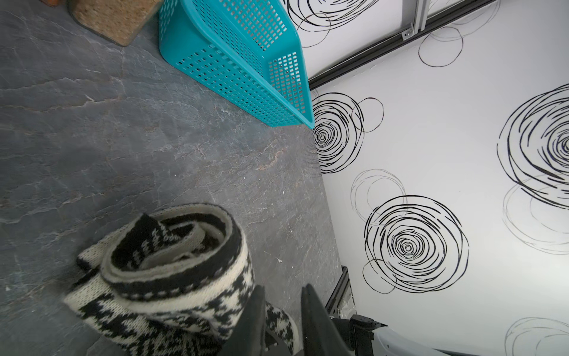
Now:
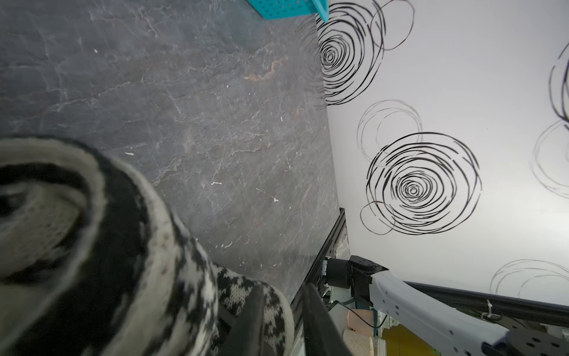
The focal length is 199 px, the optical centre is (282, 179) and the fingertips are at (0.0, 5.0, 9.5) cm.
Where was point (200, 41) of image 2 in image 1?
[229, 153]
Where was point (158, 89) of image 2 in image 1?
[204, 189]
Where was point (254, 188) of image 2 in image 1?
[262, 251]
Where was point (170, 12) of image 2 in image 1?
[213, 141]
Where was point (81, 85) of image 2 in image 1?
[167, 196]
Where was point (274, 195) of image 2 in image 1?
[278, 256]
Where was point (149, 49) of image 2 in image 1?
[200, 166]
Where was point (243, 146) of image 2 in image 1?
[254, 218]
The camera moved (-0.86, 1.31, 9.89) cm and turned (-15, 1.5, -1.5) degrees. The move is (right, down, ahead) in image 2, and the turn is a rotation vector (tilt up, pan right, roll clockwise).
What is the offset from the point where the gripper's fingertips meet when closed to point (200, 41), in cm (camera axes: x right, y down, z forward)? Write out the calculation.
Same point in image 1: (229, 153)
Lens distortion: small, but non-square pixels can throw off triangulation
Depth ≈ 22.7 cm
Right of the camera ≈ -9.4 cm
Down from the camera ≈ -14.7 cm
From the fingertips = (right, down, depth) − fingertips = (-9.4, -14.7, 22.7) − (0.0, 5.0, 9.5) = (-9.4, -19.7, 13.2) cm
Between the fingers? no
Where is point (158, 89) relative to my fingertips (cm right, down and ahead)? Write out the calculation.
Same point in image 1: (204, 189)
Lens distortion: small, but non-square pixels can throw off triangulation
Depth ≈ 18.2 cm
Right of the camera ≈ -11.4 cm
Down from the camera ≈ -7.7 cm
From the fingertips = (right, down, depth) − fingertips = (-11.4, -7.7, 18.2) − (0.0, 5.0, 9.5) = (-11.4, -12.7, 8.7) cm
Between the fingers? no
